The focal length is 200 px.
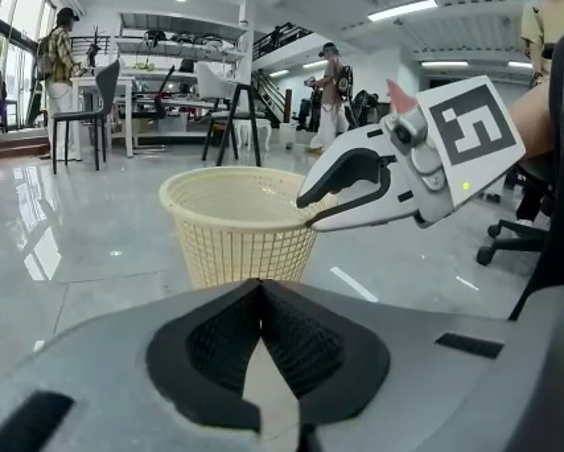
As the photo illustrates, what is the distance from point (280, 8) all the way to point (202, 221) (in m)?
4.652

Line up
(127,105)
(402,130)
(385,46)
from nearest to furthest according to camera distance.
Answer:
1. (402,130)
2. (127,105)
3. (385,46)

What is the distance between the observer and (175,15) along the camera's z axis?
4.744 ft

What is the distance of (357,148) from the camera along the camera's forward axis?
0.179m

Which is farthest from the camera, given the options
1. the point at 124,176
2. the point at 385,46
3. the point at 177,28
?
the point at 385,46

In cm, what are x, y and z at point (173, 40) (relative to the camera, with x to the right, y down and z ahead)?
(-142.9, -243.5, 168.2)

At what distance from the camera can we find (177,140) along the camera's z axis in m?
2.668

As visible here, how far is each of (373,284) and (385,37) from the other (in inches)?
224.52

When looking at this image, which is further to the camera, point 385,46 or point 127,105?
point 385,46

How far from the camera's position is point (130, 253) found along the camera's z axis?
1.570 ft

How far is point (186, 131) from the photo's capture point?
2392 mm

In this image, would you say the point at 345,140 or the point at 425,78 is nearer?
the point at 345,140

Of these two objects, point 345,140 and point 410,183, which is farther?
point 345,140

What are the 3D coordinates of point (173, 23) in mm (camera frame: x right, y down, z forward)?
(-1480, -2772, 1608)

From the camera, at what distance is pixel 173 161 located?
1.508 m

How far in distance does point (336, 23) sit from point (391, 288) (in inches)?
206.40

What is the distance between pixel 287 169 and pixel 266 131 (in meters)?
1.171

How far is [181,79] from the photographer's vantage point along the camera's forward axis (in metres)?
2.131

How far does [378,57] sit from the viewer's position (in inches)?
149.65

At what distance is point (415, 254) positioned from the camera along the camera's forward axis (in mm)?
639

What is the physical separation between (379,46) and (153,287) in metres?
6.384

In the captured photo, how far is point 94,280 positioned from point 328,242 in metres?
0.672

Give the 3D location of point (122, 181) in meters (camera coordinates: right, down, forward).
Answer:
(-0.943, -0.222, 0.942)
